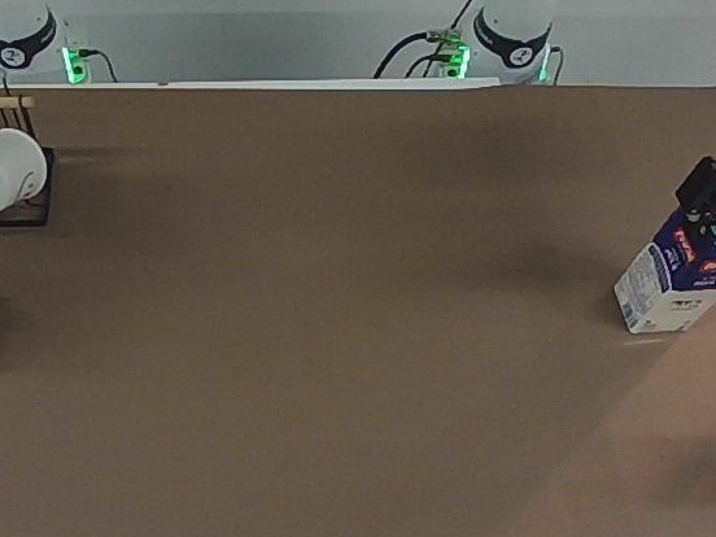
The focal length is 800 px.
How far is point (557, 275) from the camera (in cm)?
104.8
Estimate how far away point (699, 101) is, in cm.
124.7
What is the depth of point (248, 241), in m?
1.07
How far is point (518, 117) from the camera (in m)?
1.21
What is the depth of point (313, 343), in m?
0.99
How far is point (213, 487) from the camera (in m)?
0.88
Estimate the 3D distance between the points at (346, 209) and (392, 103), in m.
0.23
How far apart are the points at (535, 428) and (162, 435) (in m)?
0.43
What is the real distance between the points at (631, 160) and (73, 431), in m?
0.87
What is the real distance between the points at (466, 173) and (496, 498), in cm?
47.6
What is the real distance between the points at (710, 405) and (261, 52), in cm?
136.4
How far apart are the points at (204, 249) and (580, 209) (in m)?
0.53
